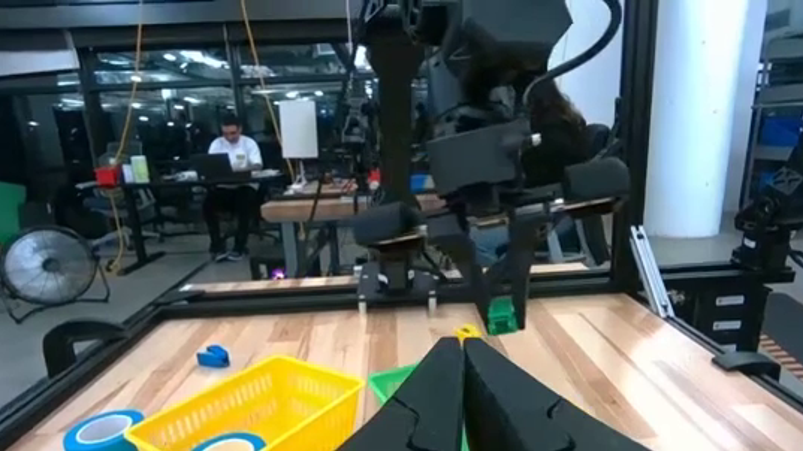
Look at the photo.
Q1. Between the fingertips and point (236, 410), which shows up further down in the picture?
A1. point (236, 410)

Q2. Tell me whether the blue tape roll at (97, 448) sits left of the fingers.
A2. yes

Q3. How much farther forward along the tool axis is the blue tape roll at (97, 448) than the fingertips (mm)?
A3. around 222 millimetres

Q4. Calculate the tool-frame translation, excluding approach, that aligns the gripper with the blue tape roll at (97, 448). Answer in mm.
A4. 273 millimetres to the left, 213 millimetres down

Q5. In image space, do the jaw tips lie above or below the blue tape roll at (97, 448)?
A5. above

